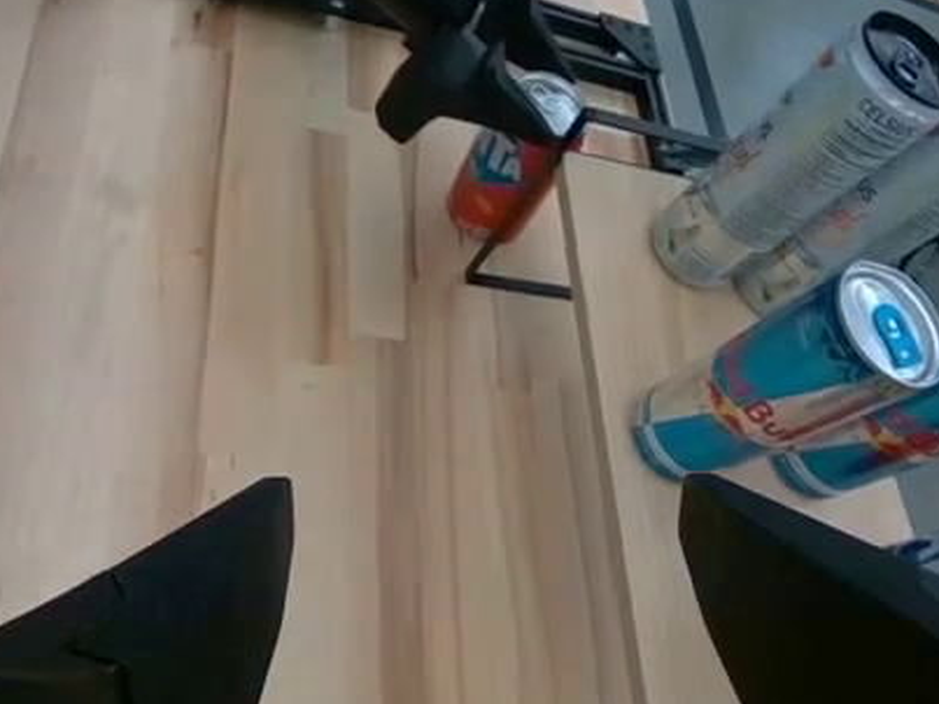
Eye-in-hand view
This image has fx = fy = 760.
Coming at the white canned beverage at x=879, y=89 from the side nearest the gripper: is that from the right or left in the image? Left.
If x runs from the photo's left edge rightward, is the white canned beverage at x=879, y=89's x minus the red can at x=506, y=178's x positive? Yes.
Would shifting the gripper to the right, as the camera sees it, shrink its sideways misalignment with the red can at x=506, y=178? Yes.
